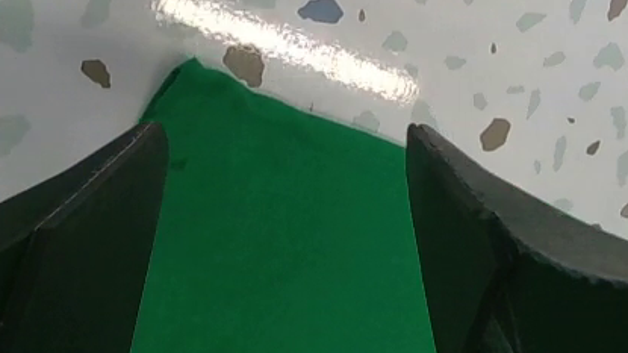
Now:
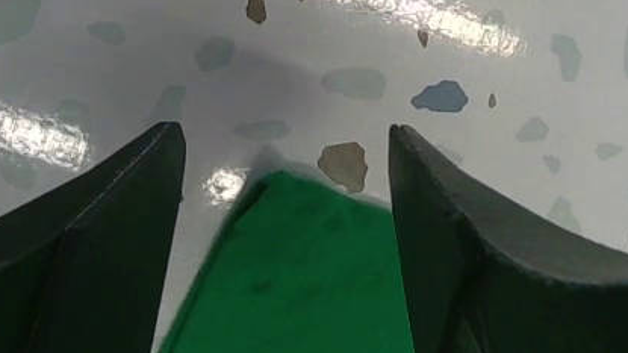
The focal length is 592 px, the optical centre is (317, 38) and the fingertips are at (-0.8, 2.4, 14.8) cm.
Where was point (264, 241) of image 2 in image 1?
[179, 122]
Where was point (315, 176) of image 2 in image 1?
[220, 70]
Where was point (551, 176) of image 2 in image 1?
[412, 81]
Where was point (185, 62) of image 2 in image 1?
out of view
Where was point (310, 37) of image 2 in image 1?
out of view
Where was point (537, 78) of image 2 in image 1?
out of view
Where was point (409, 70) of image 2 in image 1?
out of view
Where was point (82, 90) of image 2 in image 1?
out of view
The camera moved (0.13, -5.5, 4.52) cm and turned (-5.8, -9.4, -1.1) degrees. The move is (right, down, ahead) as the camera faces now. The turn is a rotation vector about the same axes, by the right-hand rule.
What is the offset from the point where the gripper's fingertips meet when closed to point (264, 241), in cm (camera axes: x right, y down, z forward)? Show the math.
Same point in image 1: (179, 122)
Lens distortion: small
Corrected for the turn = (179, 122) rotated by (5.8, 9.4, 1.1) degrees = (278, 58)
Shift in y = 58 - 241 = -183 px
Pixels from centre = 58 - 38 = 20 px
Depth = (focal length · move down - pixels from centre · move ahead) / shift = (592 · (-5.5) - 20 · 4.52) / (-183) = (-3256 - 90.4) / (-183) = -3346.4 / (-183) = 18.3 cm
Right of the camera = (x - centre x) · depth / focal length = (264 - 317) · 18.3 / 592 = -1.6 cm
Down from the camera = (y - centre y) · depth / focal length = (241 - 38) · 18.3 / 592 = 6.3 cm
Offset = (right, down, depth) - fingertips = (-1.6, 6.3, 18.3) - (-0.8, 2.4, 14.8) = (-0.8, 3.9, 3.5) cm
Is that point where the fingertips would close? no
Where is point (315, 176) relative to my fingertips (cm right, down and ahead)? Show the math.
Same point in image 1: (220, 70)
Lens distortion: small
Corrected for the turn = (220, 70) rotated by (5.8, 9.4, 1.1) degrees = (318, 9)
Shift in y = 9 - 176 = -167 px
Pixels from centre = 9 - 38 = -29 px
Depth = (focal length · move down - pixels from centre · move ahead) / shift = (592 · (-5.5) - (-29) · 4.52) / (-167) = (-3256 - (-131.08)) / (-167) = -3124.92 / (-167) = 18.7 cm
Right of the camera = (x - centre x) · depth / focal length = (315 - 317) · 18.7 / 592 = -0.1 cm
Down from the camera = (y - centre y) · depth / focal length = (176 - 38) · 18.7 / 592 = 4.4 cm
Offset = (right, down, depth) - fingertips = (-0.1, 4.4, 18.7) - (-0.8, 2.4, 14.8) = (0.7, 2.0, 3.9) cm
Is that point where the fingertips would close? no
